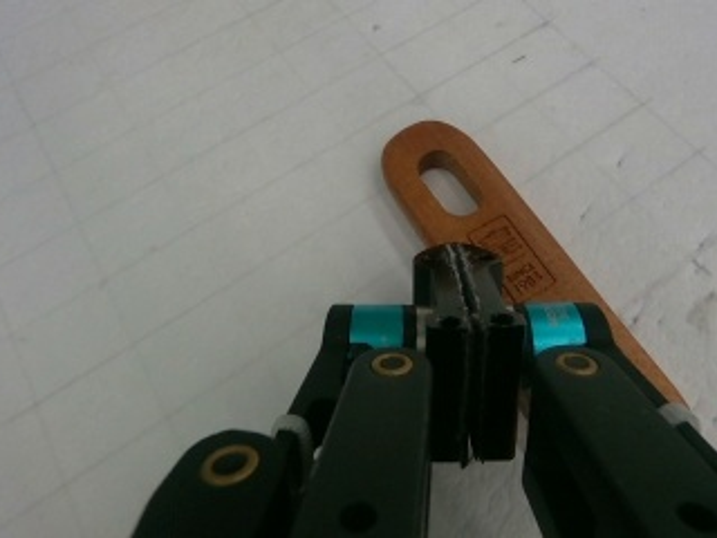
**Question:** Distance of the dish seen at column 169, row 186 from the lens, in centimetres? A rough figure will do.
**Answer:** I can't tell, because I don't see any dish.

